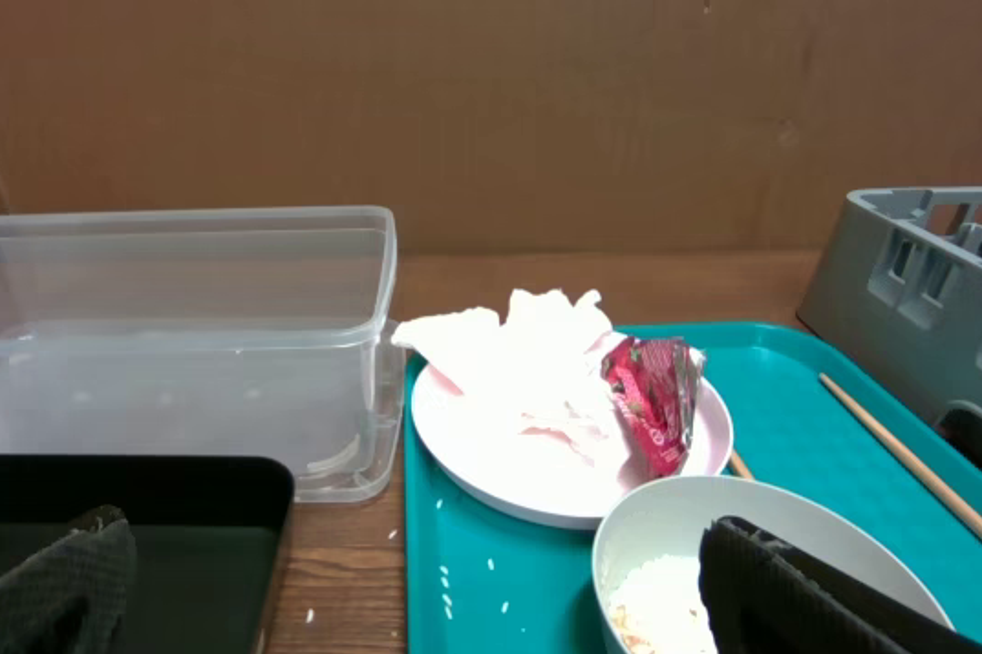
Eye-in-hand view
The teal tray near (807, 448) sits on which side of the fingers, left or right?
right

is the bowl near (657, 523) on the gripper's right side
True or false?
true

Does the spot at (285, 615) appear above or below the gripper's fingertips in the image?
below

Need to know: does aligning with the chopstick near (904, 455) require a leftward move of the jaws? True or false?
false

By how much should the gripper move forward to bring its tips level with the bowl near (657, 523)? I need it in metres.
0.132 metres

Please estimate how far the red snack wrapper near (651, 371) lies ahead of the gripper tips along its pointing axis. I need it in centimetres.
25.2 centimetres

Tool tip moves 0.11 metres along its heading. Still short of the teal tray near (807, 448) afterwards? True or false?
true

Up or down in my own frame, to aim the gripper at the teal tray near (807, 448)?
down

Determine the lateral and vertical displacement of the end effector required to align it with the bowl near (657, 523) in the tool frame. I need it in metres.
0.108 metres to the right; 0.124 metres down

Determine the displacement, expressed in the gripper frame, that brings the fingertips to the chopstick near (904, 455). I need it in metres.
0.275 metres to the right; 0.138 metres down; 0.198 metres forward

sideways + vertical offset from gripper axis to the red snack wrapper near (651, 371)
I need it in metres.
0.145 metres to the right; 0.115 metres down

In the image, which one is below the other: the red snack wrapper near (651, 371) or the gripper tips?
the gripper tips

